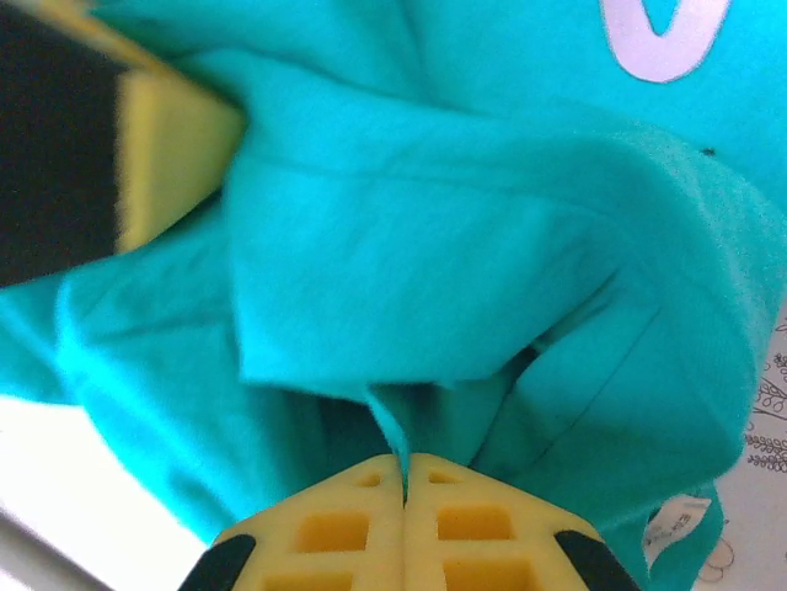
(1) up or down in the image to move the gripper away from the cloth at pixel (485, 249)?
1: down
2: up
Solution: 1: down
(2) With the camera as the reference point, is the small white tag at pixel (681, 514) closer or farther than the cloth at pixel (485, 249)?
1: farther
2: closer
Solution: 1: farther
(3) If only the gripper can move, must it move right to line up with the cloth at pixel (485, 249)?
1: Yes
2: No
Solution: 1: Yes
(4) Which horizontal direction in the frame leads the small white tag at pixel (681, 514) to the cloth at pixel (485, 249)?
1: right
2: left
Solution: 2: left
